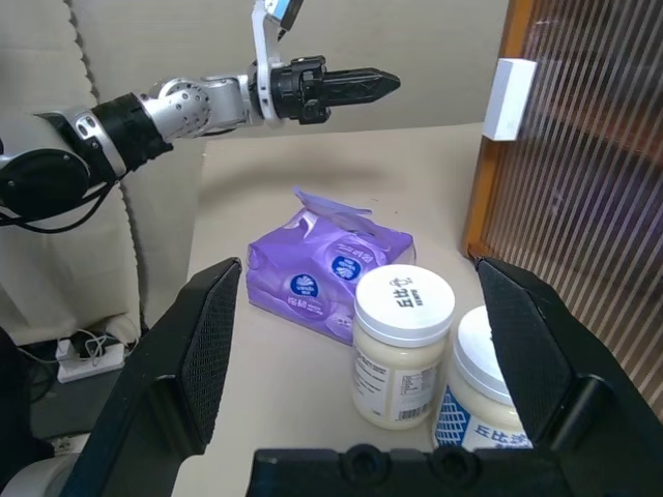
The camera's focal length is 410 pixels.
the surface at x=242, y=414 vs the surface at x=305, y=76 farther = surface at x=305, y=76
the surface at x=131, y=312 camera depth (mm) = 1119
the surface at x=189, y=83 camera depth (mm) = 377
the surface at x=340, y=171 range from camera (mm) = 543
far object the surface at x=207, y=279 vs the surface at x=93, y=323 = surface at x=93, y=323
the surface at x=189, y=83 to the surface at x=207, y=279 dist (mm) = 342
